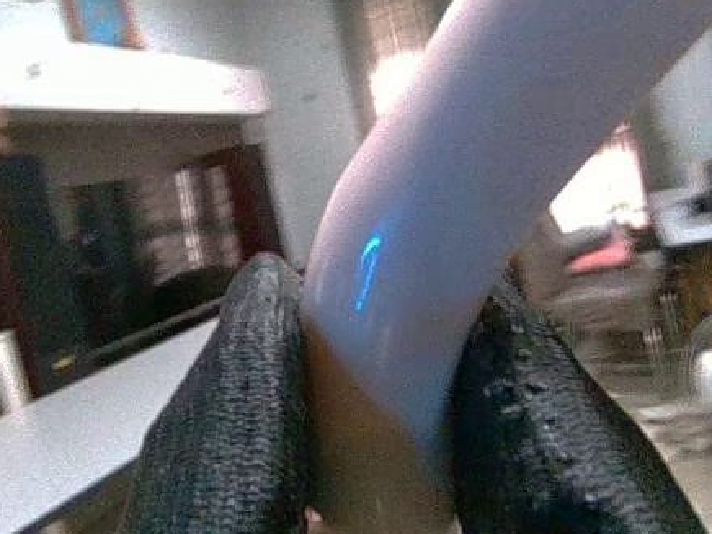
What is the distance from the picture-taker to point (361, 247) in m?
0.07

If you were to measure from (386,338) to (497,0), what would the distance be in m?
0.04

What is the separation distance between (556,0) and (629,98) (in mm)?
15

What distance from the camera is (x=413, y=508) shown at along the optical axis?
0.260 feet

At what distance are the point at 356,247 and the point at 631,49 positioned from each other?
0.04 meters

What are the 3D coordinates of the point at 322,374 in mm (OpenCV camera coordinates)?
(-4, 12, 77)

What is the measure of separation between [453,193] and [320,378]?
0.03 meters

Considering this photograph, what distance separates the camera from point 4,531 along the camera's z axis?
2.793 feet

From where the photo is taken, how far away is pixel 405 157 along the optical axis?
72mm

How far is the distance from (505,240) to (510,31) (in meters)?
0.02

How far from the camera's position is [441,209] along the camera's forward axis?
70mm

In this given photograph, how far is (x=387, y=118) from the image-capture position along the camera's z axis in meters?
0.08

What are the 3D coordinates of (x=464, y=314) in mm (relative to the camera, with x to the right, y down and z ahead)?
(12, 5, 73)

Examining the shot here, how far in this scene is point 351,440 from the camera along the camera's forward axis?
77 millimetres

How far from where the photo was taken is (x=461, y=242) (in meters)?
0.07

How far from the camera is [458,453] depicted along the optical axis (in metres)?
0.07

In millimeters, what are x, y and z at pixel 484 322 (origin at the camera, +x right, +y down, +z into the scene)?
(14, 6, 76)

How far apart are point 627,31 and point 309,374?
0.165ft
